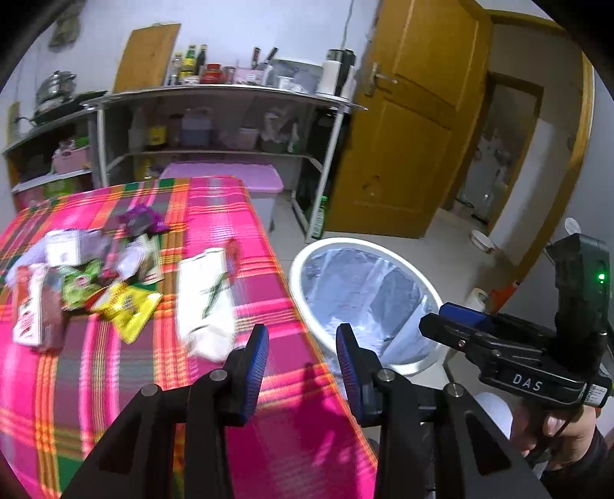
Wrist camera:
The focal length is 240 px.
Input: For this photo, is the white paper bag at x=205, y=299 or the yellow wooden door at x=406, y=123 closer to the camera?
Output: the white paper bag
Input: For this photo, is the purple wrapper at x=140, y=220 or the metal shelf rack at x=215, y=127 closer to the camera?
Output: the purple wrapper
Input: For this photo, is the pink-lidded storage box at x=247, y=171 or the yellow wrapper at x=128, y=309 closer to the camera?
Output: the yellow wrapper
